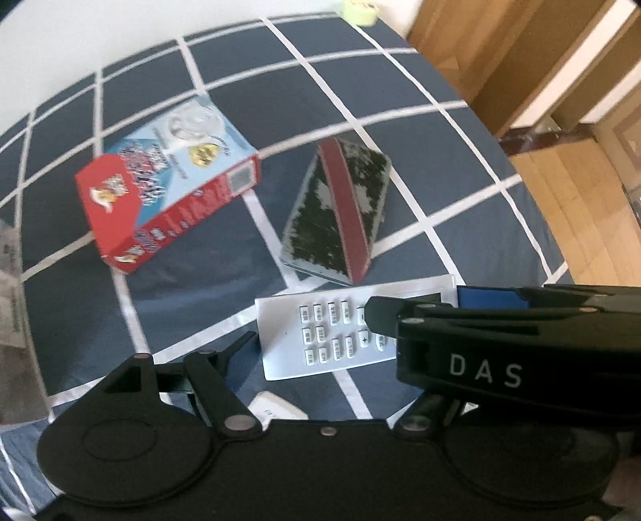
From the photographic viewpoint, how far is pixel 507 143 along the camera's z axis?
1420mm

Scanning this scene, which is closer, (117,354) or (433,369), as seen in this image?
(433,369)

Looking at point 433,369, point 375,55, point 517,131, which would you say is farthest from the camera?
point 517,131

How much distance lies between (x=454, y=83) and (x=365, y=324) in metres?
1.420

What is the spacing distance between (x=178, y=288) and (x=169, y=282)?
0.011 m

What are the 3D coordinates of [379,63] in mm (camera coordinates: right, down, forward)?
(83, -326, 398)

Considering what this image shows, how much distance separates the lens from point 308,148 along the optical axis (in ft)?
1.039

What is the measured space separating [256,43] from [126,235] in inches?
14.69

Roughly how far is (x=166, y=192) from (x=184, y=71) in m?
0.263

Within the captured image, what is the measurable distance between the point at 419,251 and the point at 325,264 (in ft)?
0.353

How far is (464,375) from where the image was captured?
69 mm

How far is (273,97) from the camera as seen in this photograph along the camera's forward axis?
1.101 feet

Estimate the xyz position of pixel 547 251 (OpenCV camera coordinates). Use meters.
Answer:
(0.311, -0.019, 0.341)

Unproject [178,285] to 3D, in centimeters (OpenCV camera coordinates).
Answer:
(-13.8, 1.9, 24.9)

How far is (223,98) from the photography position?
12.75 inches

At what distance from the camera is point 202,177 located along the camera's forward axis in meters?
0.229

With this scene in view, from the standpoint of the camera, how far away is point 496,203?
0.344 meters

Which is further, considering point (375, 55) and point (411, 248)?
point (375, 55)

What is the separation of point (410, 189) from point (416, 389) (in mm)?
214

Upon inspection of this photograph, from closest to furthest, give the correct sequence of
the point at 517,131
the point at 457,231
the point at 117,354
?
the point at 117,354 < the point at 457,231 < the point at 517,131

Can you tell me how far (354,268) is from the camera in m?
0.260

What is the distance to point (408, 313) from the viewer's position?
0.378ft

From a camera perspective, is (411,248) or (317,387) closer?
(317,387)
